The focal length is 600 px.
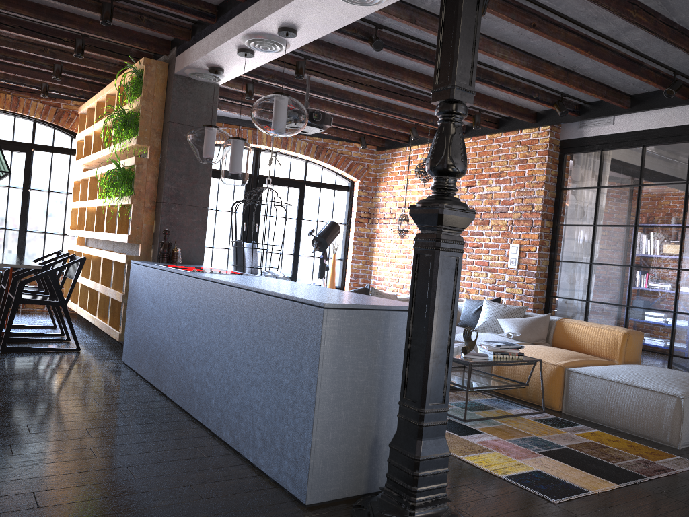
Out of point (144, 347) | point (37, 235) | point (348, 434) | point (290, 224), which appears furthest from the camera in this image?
point (290, 224)

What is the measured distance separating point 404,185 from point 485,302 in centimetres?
252

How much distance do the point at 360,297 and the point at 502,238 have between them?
404cm

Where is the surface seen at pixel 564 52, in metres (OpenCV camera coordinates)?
(1.67, -1.59, 4.54)

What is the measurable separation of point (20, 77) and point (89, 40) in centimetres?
209

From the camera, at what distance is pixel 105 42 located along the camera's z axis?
17.4ft

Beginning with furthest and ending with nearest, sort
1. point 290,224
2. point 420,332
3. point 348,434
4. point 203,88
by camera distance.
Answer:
point 290,224
point 203,88
point 348,434
point 420,332

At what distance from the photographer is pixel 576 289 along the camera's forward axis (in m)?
6.00

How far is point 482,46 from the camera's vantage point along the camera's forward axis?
14.1ft

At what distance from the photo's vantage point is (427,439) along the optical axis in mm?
2333

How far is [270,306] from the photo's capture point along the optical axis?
2801mm

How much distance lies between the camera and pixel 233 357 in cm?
310

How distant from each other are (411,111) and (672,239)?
2.94m

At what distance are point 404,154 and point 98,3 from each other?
4.61 m

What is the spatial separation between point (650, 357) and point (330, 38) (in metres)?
3.92

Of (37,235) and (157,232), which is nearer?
(157,232)

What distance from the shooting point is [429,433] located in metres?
2.34

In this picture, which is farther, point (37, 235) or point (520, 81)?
point (37, 235)

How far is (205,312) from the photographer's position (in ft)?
11.4

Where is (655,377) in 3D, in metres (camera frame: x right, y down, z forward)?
(2.18, 0.81, 4.20)

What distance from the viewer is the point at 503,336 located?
5539 millimetres

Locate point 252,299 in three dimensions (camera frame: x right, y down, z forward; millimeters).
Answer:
(-456, 186, 2963)

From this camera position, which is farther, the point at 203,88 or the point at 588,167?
the point at 588,167
